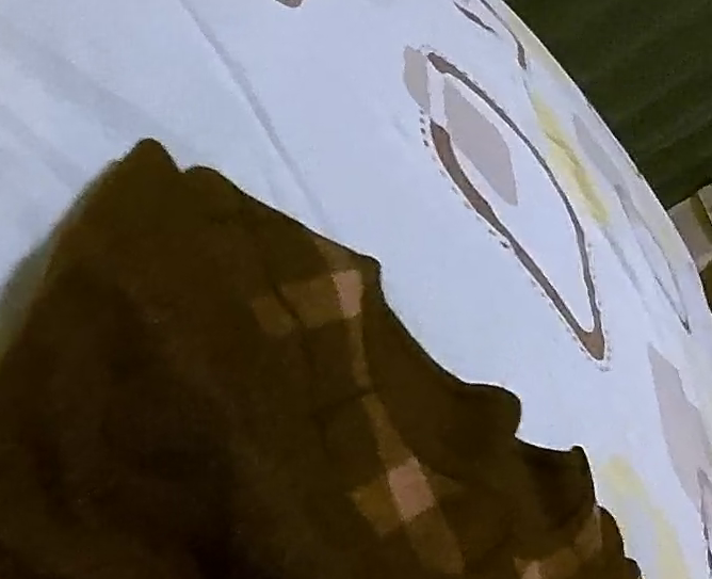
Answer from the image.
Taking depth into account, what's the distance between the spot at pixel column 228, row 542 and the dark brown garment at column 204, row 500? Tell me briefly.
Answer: About 1.2 cm.
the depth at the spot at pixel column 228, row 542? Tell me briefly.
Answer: The depth is 14.7 cm.
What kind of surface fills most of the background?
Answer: A pale, printed fabric, like a bedsheet
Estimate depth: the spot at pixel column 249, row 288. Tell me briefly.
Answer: Its depth is about 21.4 cm.
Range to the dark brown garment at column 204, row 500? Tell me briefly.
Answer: Roughly 14.8 cm from the viewpoint.
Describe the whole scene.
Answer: A crumpled dark brown cloth with lighter checks fills the lower left of the view. It lies on a whitish fabric printed with brown, grey and yellow leaf-like shapes. A dark green area shows in the upper right corner, beyond the edge of the pale fabric.
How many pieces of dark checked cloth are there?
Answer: There is one piece of dark checked cloth.
